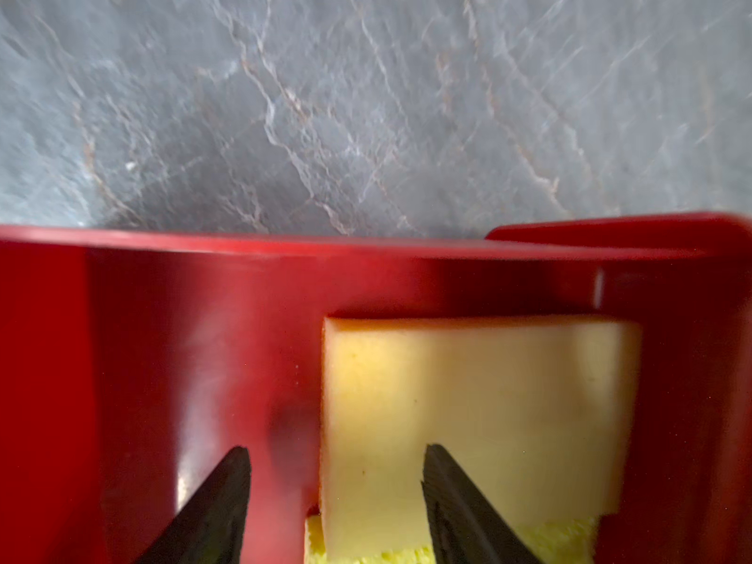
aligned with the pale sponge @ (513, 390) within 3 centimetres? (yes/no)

No.

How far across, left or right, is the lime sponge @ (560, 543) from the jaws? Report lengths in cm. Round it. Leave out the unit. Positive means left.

-8

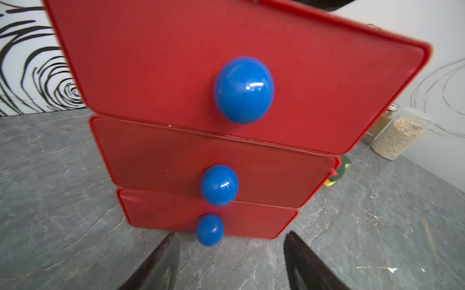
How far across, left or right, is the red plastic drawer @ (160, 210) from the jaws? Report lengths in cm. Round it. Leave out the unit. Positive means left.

8

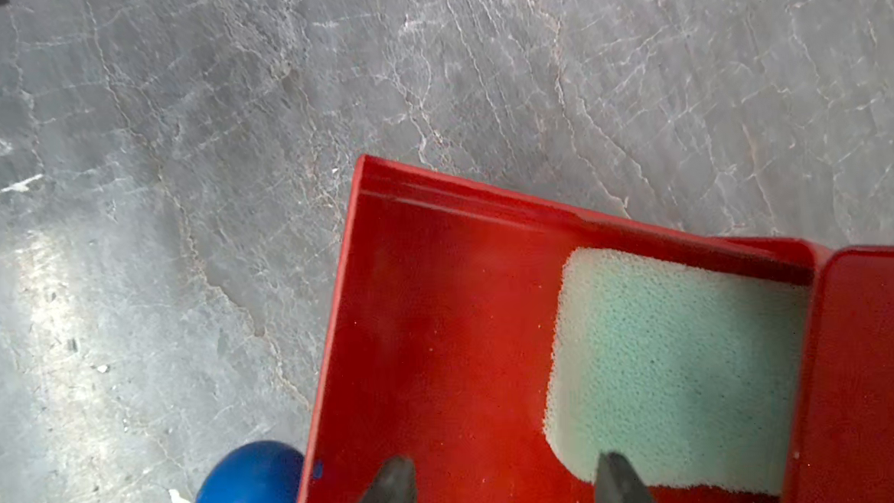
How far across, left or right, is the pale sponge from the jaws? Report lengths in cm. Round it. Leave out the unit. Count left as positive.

-6

